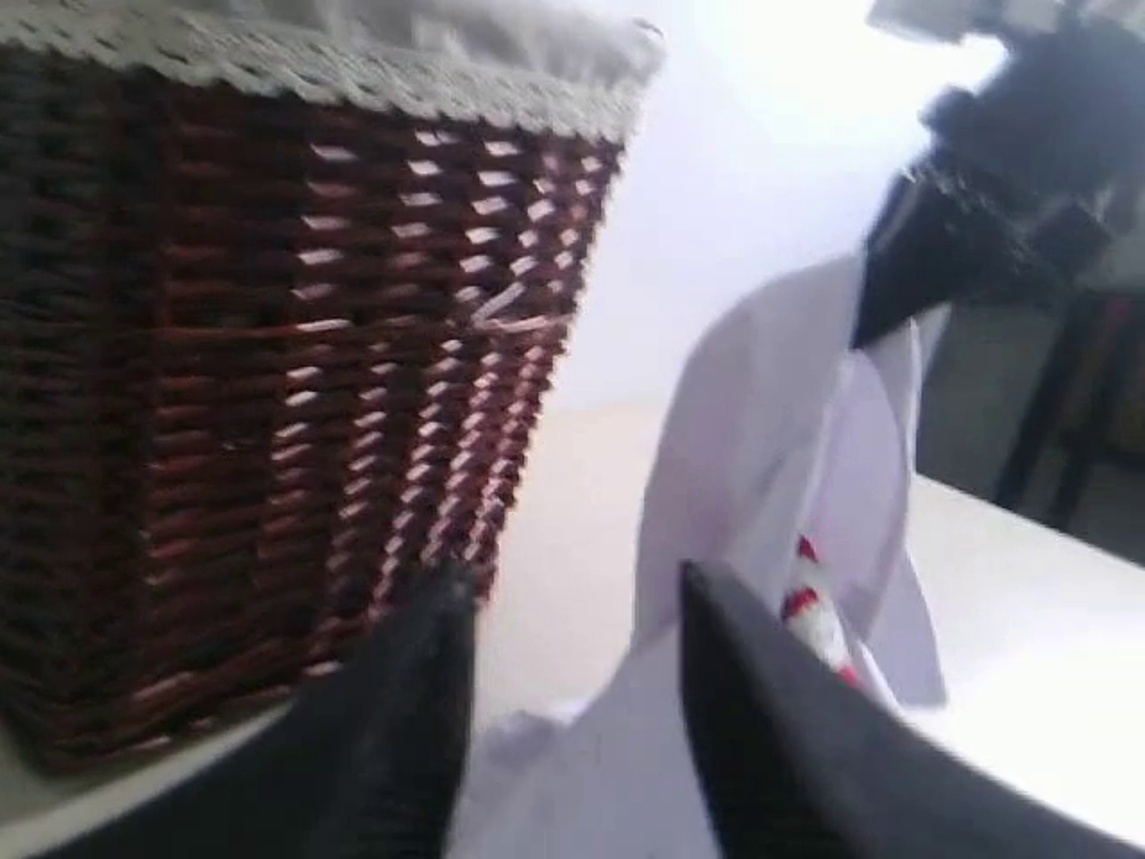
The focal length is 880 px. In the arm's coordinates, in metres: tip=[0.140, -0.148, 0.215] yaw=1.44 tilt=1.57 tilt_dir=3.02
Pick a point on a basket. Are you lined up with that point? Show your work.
Basket: at (288, 312)
Going straight down, the gripper lands: below the picture
Error right in the picture ≈ -0.109 m
Error up in the picture ≈ 0.248 m
Picture right, in the arm's axes = (cos(yaw), sin(yaw)) = (cos(1.44), sin(1.44)) = (0.130, 0.991)
Picture up, in the arm's axes = (-sin(yaw), cos(yaw)) = (-0.991, 0.130)
Move = error right × picture right + error up × picture up = -0.109 × (0.130, 0.991) + 0.248 × (-0.991, 0.130) = (-0.260, -0.076) m
Goal = tip + move = (0.140, -0.148) + (-0.260, -0.076) = (-0.120, -0.224) m
Length of the move = √((-0.260)² + (-0.076)²) = 0.271 m
Lined up (within 0.02 m)? 0.271 ≥ 0.02, so no
